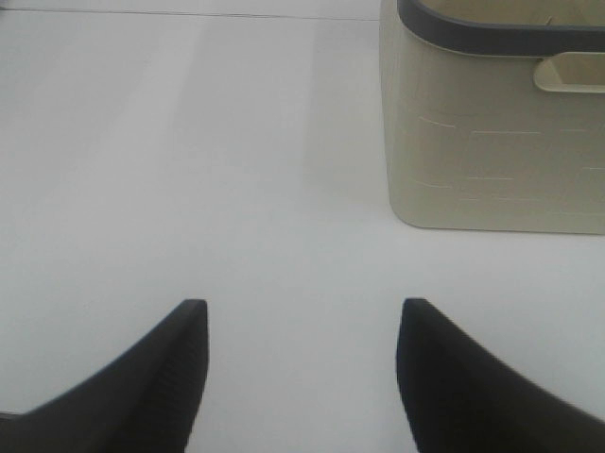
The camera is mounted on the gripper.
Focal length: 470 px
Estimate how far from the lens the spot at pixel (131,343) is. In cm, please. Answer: Approximately 36.7cm.
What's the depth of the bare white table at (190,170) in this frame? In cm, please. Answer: Roughly 49.0cm from the viewpoint.
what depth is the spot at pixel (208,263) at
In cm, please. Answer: Estimated at 41.5cm.
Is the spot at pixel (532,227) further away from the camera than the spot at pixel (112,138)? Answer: No
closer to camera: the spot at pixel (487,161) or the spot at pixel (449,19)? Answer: The nearer one is the spot at pixel (449,19).
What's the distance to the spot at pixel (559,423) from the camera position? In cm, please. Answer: The depth is 6.8cm.
